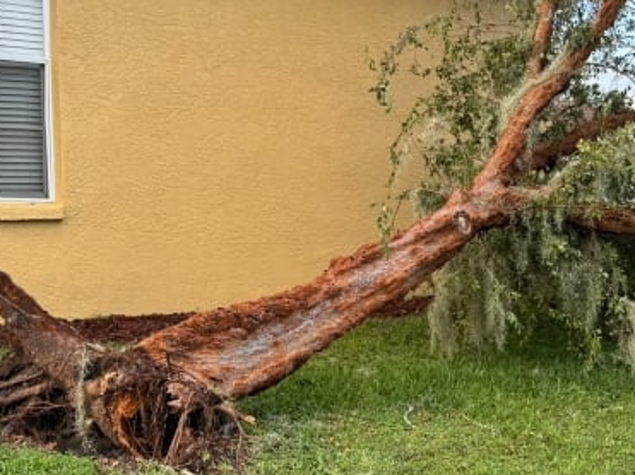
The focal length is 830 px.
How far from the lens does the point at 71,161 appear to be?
581 centimetres

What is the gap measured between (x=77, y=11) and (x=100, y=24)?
0.55 ft

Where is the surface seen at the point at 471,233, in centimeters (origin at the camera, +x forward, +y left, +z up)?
(457, -86, 2)

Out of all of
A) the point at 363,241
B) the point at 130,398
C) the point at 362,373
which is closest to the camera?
the point at 130,398

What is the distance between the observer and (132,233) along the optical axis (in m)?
6.11

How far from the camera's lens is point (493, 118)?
17.0 ft

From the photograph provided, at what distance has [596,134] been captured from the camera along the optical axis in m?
5.30

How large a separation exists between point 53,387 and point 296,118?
3.53 metres

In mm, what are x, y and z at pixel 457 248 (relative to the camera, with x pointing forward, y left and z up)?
(4556, -778, -60)

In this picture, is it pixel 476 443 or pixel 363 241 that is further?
pixel 363 241

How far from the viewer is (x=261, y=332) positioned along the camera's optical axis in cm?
399

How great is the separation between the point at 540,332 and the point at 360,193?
1.96 meters

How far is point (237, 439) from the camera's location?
137 inches

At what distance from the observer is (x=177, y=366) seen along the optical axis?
3654 millimetres

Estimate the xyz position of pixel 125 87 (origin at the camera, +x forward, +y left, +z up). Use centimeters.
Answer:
(595, 133, 106)

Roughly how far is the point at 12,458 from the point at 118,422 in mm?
387

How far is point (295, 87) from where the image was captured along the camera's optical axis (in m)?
6.61

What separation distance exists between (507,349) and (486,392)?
1070mm

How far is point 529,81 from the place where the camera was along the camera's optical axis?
5078mm

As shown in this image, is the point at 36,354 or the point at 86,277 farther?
the point at 86,277

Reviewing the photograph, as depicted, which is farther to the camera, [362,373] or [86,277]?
[86,277]

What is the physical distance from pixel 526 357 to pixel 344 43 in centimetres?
302

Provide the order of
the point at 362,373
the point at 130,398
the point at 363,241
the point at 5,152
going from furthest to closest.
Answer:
the point at 363,241 → the point at 5,152 → the point at 362,373 → the point at 130,398
